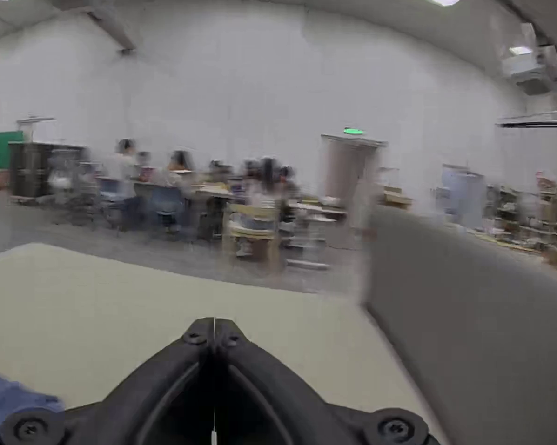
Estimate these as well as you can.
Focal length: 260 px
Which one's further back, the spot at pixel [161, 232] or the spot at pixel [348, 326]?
It would be the spot at pixel [161, 232].
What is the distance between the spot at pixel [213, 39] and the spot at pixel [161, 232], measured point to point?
15.4 feet
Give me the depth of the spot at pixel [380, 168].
Roughly 20.1 feet.
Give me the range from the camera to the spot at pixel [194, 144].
About 18.1 feet.
